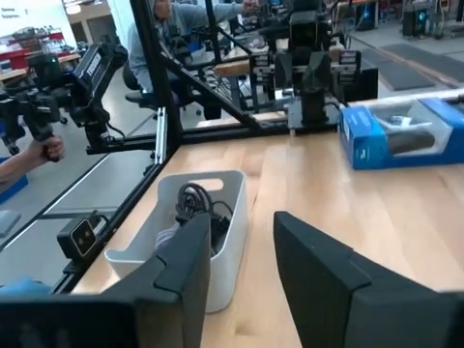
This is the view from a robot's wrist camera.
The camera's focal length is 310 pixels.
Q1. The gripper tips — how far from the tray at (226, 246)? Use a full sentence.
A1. Distance from the claw tips to the tray at (226, 246) is estimated at 22.2cm.

